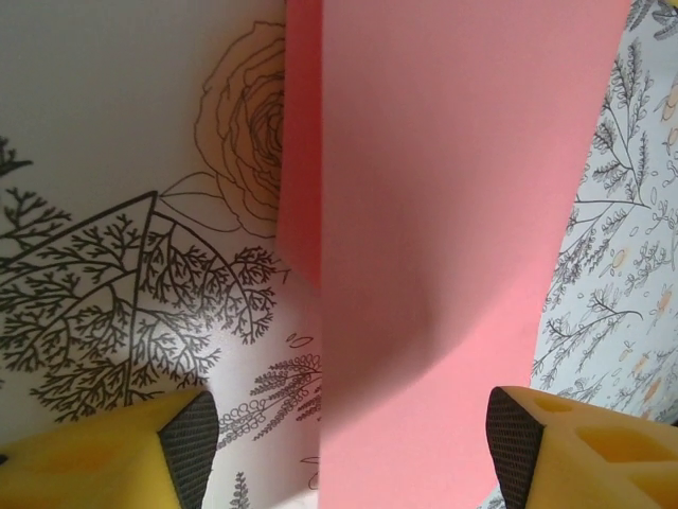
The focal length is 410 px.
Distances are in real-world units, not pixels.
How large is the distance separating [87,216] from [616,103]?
159 millimetres

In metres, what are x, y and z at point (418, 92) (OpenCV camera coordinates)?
(0.016, -0.035, 0.089)

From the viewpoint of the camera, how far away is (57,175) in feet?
0.205

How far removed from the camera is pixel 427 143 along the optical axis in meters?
0.094

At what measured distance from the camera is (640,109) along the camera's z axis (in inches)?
5.86

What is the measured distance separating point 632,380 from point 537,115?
0.246 meters

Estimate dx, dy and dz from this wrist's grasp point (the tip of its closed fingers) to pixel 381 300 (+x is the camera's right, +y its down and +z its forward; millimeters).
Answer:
(8, -23, 6)

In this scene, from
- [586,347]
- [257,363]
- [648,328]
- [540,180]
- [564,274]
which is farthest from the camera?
[648,328]

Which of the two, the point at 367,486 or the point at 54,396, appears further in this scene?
the point at 367,486

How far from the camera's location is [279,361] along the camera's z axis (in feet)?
0.329

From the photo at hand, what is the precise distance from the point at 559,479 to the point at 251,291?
6.5 centimetres

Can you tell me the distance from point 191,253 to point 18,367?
0.034m

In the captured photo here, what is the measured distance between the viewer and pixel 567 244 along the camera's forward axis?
15.7 cm

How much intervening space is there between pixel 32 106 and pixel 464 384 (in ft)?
0.418

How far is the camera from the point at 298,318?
99 millimetres

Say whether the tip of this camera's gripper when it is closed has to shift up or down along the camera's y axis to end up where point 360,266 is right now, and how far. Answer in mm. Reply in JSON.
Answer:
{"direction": "up", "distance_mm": 32}

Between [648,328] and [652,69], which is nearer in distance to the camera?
[652,69]

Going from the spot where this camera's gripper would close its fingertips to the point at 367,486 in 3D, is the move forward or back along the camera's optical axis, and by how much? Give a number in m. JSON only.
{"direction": "forward", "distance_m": 0.030}

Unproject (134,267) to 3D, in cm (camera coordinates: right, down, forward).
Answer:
(-3.7, 0.2, 7.4)

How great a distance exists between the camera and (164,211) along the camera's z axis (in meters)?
0.073

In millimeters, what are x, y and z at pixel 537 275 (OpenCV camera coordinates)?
(66, 7, 139)

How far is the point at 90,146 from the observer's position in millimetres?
63

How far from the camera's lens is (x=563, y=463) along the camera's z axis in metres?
0.062

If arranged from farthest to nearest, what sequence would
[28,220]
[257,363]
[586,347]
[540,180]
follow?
[586,347] > [540,180] > [257,363] > [28,220]

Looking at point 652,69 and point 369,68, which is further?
point 652,69

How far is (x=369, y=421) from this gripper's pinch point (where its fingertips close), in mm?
23

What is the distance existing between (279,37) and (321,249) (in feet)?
0.136
